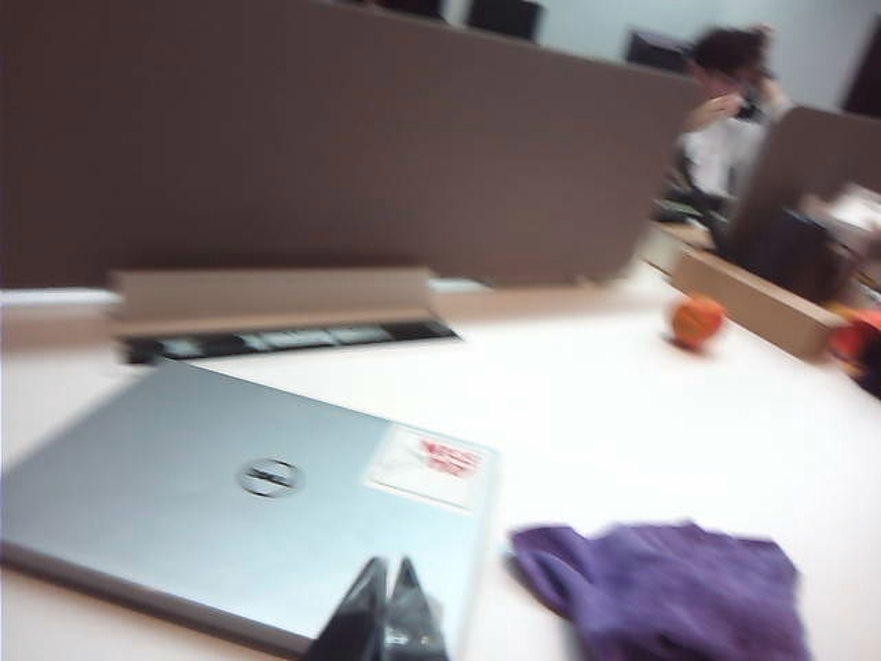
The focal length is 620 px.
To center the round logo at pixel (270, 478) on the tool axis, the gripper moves 5.1 inches to the left and 9.5 inches down.
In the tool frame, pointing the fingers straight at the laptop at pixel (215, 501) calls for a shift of 6.2 inches to the left and 9.2 inches down.
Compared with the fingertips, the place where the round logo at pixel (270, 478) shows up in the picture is higher.
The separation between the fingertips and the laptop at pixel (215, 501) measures 15.0 inches.
